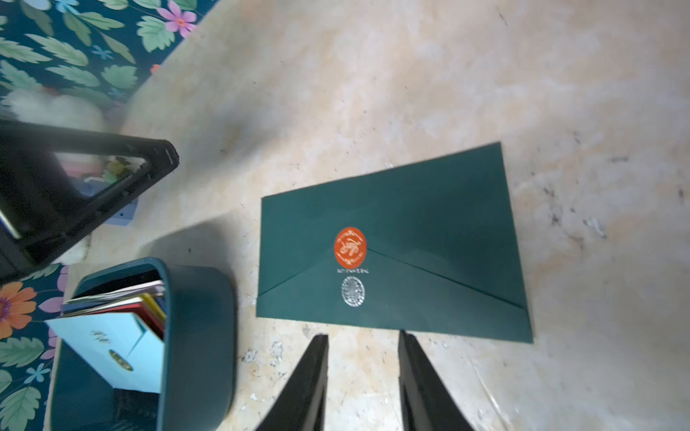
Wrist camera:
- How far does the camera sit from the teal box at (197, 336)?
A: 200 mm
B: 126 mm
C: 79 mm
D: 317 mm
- A: 200 mm
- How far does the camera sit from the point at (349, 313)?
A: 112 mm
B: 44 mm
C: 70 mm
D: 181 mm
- D: 181 mm
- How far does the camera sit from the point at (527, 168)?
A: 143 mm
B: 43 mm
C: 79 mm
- A: 143 mm
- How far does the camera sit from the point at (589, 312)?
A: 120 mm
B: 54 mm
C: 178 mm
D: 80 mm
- A: 120 mm
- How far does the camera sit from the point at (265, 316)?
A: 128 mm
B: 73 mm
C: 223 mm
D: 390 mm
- C: 223 mm
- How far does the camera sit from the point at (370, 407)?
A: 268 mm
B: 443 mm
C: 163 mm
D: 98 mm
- C: 163 mm
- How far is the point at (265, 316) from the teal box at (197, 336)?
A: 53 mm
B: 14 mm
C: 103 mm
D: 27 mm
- A: 53 mm
